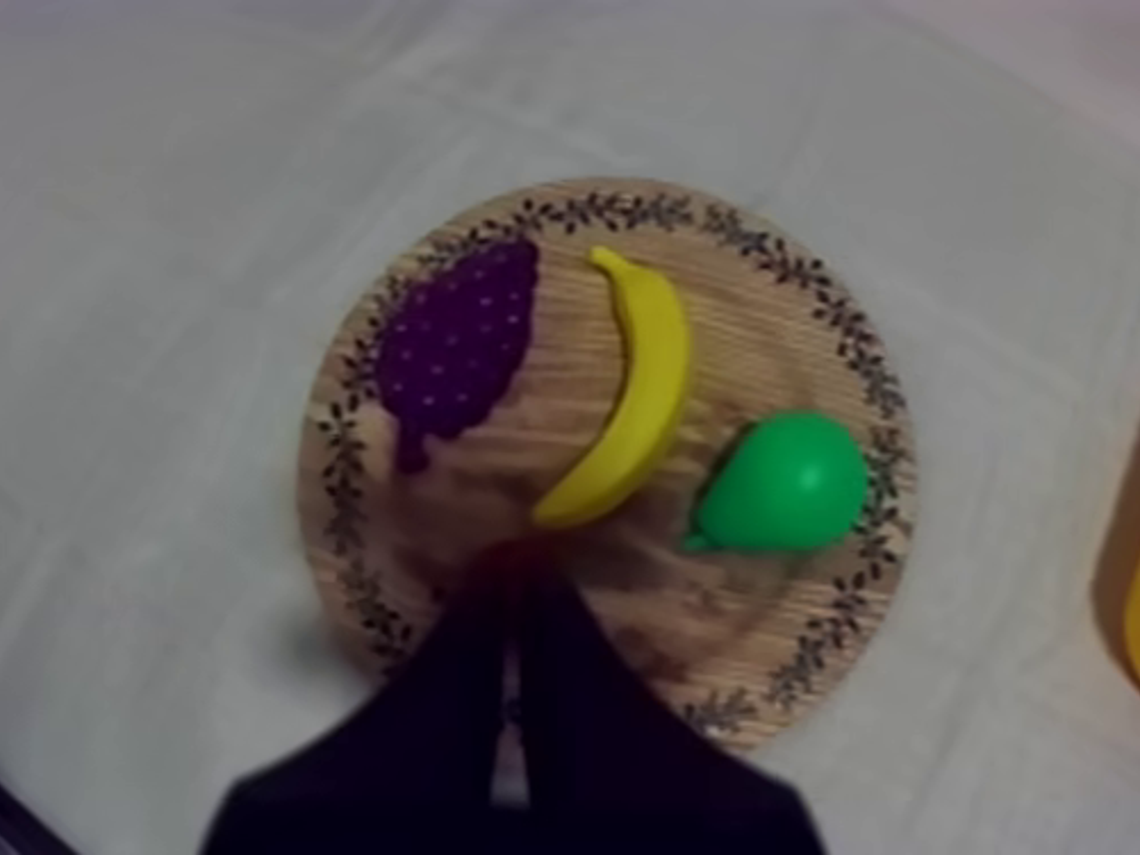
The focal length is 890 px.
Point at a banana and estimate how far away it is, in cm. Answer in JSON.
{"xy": [624, 455], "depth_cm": 40.2}
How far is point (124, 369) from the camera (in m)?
0.457
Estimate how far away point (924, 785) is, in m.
0.389
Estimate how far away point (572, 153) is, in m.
0.482
